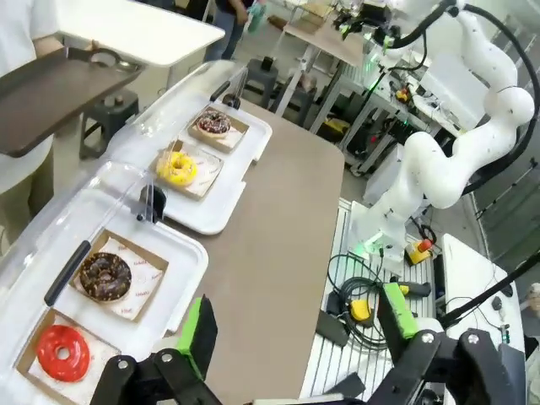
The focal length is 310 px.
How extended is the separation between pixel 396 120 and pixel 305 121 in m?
0.818

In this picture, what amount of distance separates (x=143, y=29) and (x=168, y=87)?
32.3 centimetres

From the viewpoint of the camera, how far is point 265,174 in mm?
807

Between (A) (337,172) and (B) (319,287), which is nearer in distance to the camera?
(B) (319,287)

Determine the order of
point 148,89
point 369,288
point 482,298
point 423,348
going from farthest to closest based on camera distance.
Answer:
1. point 148,89
2. point 369,288
3. point 482,298
4. point 423,348

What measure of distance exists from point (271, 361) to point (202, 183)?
0.413 meters

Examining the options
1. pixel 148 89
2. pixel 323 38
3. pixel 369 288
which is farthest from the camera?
pixel 148 89

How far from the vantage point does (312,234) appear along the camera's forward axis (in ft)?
2.421

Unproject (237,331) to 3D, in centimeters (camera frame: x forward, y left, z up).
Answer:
(52.4, 5.6, -22.8)

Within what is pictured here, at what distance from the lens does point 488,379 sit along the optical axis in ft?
0.201

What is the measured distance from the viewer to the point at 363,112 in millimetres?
2308

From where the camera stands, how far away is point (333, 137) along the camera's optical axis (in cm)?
260.2

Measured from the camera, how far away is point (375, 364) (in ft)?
2.373

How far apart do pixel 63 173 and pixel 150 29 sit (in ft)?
3.322

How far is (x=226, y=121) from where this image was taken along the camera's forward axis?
0.822 meters

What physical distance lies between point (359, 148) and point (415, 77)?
998 mm

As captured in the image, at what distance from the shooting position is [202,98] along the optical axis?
0.587 m

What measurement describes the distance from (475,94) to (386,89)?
29.77 inches

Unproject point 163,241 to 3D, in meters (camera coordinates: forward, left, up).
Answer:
(0.560, 0.201, -0.068)

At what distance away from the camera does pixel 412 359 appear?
77 mm

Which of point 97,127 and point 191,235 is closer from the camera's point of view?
point 191,235

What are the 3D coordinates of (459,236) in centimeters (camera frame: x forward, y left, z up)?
(269.1, -195.1, -31.2)

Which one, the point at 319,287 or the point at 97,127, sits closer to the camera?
the point at 319,287
